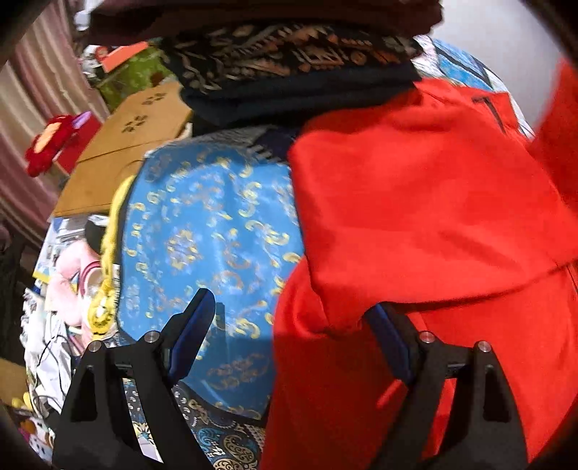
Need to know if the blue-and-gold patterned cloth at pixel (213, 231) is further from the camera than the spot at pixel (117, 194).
Nope.
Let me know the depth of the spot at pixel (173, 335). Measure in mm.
69 millimetres.
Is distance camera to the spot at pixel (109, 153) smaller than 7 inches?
Nope.
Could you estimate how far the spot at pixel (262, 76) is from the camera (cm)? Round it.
14 centimetres.
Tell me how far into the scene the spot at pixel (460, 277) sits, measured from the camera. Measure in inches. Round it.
4 inches.
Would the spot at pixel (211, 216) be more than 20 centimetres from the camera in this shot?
Nope.
